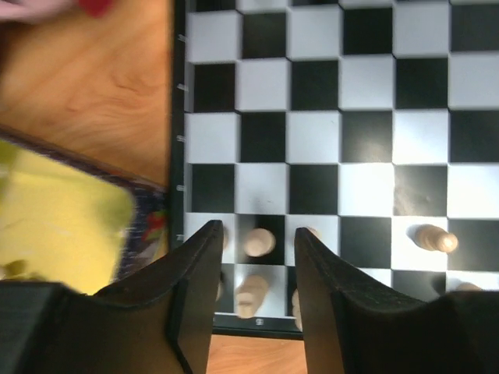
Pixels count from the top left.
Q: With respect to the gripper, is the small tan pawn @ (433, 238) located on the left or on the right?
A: right
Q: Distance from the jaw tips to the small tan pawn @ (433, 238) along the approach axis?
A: 17 millimetres
